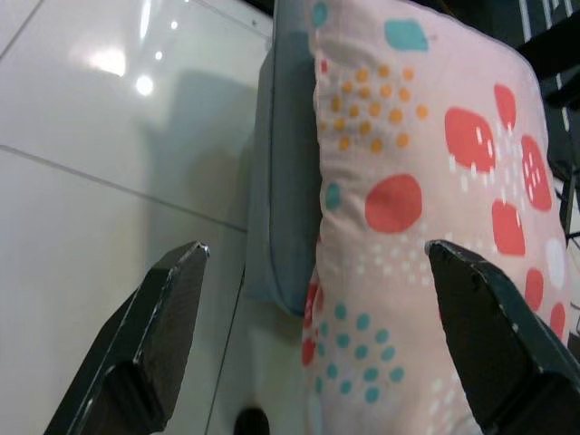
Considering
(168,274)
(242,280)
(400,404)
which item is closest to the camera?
(168,274)

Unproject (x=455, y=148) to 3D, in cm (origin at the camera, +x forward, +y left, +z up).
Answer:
(36.4, -16.3, 6.8)

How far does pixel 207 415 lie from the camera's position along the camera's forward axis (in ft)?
2.22

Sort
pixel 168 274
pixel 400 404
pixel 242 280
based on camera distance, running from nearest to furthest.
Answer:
pixel 168 274 → pixel 400 404 → pixel 242 280

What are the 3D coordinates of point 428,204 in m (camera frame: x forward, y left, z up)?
(0.355, -0.132, 0.012)

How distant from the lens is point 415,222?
0.35 m

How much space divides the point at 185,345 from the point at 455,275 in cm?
7.3

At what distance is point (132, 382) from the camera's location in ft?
0.23

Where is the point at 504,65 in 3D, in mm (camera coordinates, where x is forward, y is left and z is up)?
(434, -253, 180)

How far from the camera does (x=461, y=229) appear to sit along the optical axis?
1.145 feet

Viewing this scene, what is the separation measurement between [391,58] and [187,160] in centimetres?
58.2

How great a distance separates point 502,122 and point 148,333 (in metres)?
0.42

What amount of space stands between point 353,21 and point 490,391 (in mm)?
387

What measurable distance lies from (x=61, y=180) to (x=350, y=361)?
2.137ft

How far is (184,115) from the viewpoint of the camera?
2.880ft

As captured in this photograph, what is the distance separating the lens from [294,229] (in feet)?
1.43

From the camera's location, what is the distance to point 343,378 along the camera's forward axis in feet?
1.19

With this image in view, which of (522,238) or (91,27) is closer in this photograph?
(522,238)

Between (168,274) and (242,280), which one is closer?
(168,274)

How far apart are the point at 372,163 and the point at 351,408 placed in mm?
241

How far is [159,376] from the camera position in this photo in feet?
0.25

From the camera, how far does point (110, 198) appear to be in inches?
29.11

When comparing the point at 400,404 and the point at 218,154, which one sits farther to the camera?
the point at 218,154
